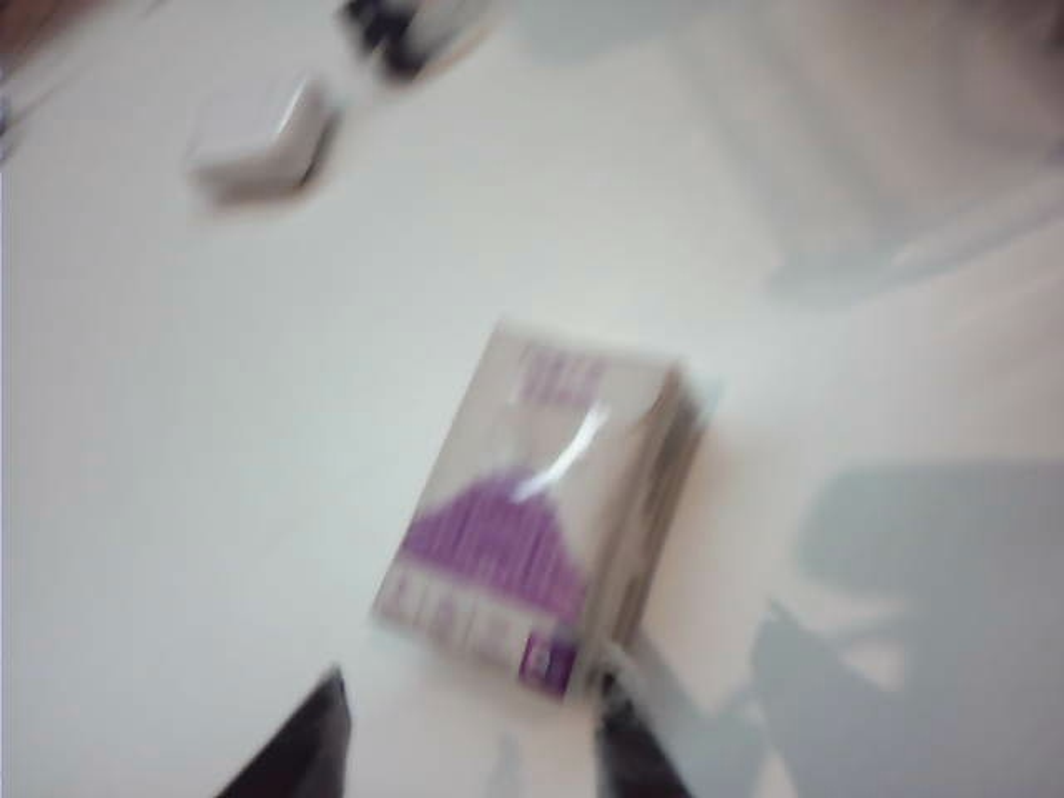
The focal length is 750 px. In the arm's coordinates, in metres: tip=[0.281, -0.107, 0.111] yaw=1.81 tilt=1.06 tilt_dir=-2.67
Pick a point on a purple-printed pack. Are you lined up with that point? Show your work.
Purple-printed pack: pixel (522, 566)
Spot straight below the gripper: (650, 760)
Offset right in the image ~ -0.016 m
Offset up in the image ~ 0.035 m
Image right, in the arm's axes = (cos(yaw), sin(yaw)) = (cos(1.81), sin(1.81)) = (-0.237, 0.972)
Image up, in the arm's axes = (-sin(yaw), cos(yaw)) = (-0.972, -0.237)
Move = offset right * image right + offset up * image up = -0.016 * (-0.237, 0.972) + 0.035 * (-0.972, -0.237) = (-0.030, -0.024) m
Goal = tip + move = (0.281, -0.107) + (-0.030, -0.024) = (0.251, -0.131) m
Distance to move = sqrt((-0.030)**2 + (-0.024)**2) = 0.038 m
Lined up (within 0.02 m)? 0.038 >= 0.02, so no
